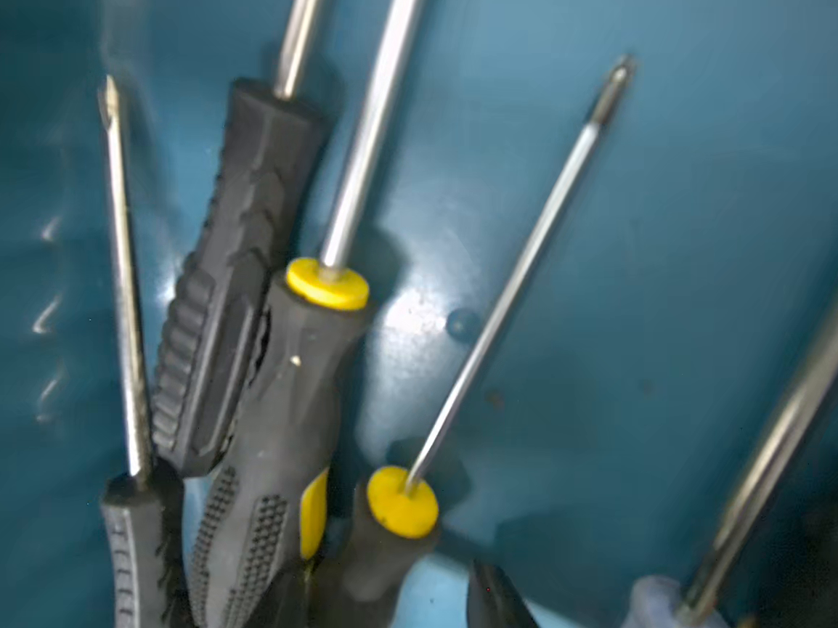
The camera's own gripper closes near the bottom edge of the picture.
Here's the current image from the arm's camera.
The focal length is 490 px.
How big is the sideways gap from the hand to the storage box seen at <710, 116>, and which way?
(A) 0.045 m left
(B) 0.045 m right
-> B
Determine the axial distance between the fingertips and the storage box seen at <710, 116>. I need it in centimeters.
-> 1.0 cm.
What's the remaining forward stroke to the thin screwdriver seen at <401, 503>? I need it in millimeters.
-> 6 mm.
